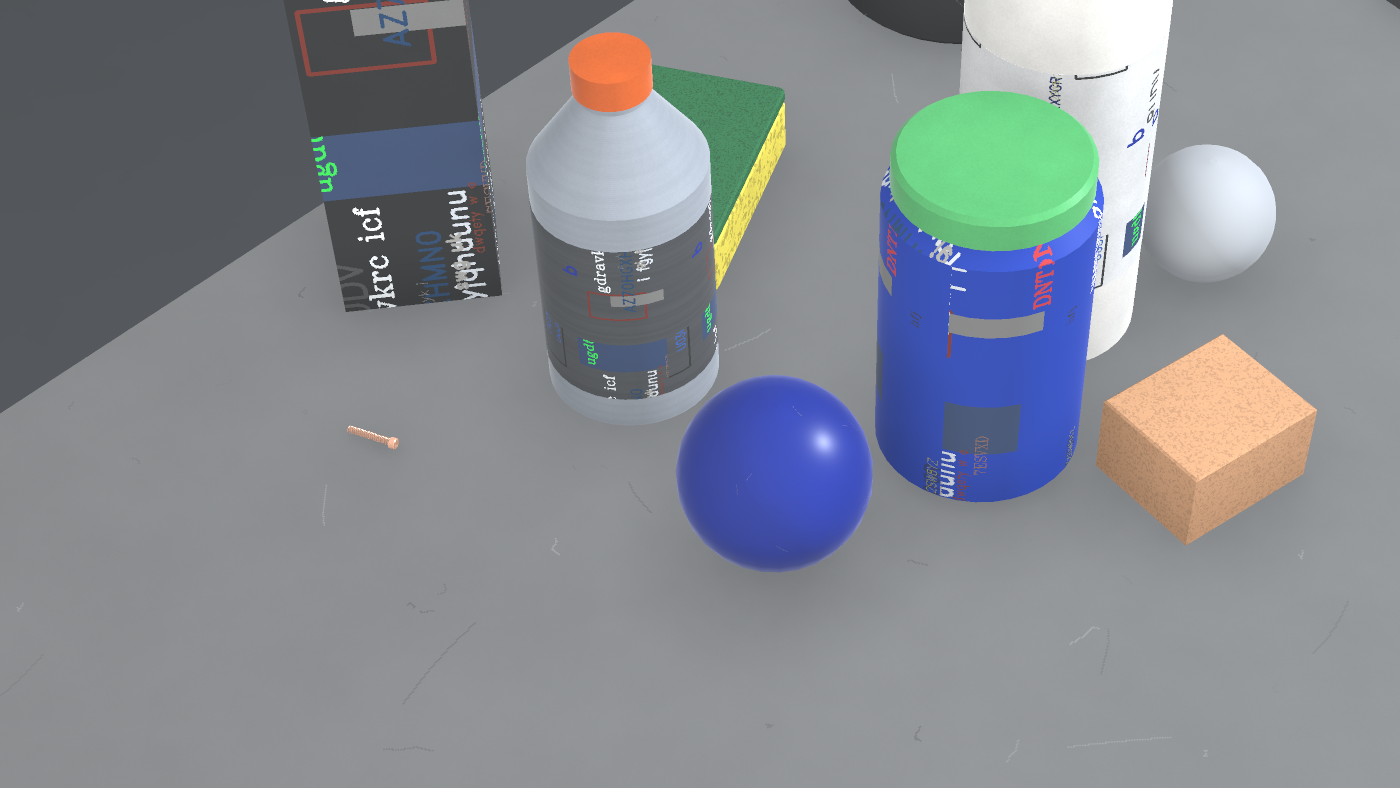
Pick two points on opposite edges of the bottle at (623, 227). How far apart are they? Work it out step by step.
Physical size ≈ 6.8 cm
Edges: (533, 233), (712, 223)
Size in the image = √((712 − 533)² + (233 − 223)²) = 179 px
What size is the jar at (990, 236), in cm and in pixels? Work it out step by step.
Physical size ≈ 15.8 cm
Edges: (982, 501), (995, 91)
Size in the image = √((995 − 982)² + (501 − 91)²) = 410 px
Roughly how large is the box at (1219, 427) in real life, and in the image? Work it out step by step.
Physical size ≈ 7.3 cm
Edges: (1121, 487), (1287, 386)
Size in the image = √((1287 − 1121)² + (487 − 386)²) = 194 px
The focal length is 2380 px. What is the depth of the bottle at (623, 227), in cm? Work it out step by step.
Distance = focal length × physical size / size in the image = 2380 × 6.8 / 179 = 90.4 cm
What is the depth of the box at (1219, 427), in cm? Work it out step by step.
Distance = focal length × physical size / size in the image = 2380 × 7.3 / 194 = 89.6 cm
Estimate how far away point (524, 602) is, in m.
0.891
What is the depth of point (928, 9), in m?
1.099
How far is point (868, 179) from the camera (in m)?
1.050
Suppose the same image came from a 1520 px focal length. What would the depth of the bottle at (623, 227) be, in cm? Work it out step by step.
Distance = focal length × physical size / size in the image = 1520 × 6.8 / 179 = 57.7 cm
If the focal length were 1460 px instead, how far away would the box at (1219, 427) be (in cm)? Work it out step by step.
Distance = focal length × physical size / size in the image = 1460 × 7.3 / 194 = 54.9 cm
